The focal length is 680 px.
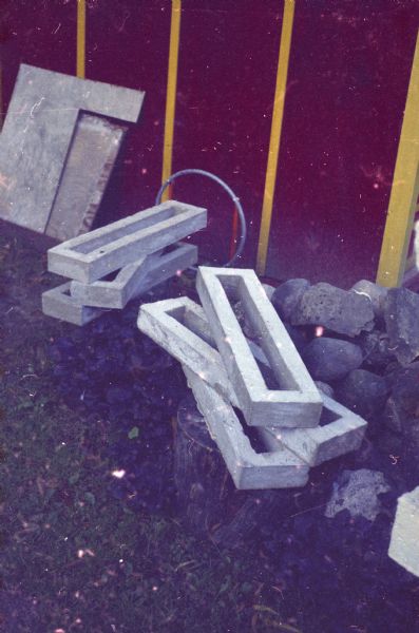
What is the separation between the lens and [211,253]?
580cm

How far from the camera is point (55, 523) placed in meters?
3.45

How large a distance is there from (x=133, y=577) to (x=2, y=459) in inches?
42.2

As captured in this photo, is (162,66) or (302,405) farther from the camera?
(162,66)

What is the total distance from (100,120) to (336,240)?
2320 millimetres

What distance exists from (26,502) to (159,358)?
109cm

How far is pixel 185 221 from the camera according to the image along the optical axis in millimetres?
4746

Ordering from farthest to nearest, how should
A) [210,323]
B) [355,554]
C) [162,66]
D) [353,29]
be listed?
1. [162,66]
2. [353,29]
3. [210,323]
4. [355,554]

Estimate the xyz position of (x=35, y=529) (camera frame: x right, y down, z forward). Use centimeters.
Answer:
(-87, 107, 342)

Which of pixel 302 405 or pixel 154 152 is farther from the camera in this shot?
pixel 154 152

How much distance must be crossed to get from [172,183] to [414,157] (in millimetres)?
2115

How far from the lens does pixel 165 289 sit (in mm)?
4801

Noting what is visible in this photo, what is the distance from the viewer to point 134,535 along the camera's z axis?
3.39 metres

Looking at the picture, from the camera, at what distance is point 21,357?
179 inches

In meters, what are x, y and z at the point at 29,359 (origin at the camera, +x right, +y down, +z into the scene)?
(-1.20, 0.28, 4.53)

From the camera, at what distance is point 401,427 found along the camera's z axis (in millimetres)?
3406

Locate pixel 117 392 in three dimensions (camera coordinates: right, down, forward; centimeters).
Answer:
(-54, 45, 397)

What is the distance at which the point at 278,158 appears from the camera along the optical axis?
5172 mm

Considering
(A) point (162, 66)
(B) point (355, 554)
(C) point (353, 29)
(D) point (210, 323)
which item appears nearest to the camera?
(B) point (355, 554)

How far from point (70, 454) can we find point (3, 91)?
4295 millimetres

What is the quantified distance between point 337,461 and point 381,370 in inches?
29.8

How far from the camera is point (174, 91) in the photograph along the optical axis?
5.59m

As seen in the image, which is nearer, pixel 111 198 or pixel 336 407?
pixel 336 407
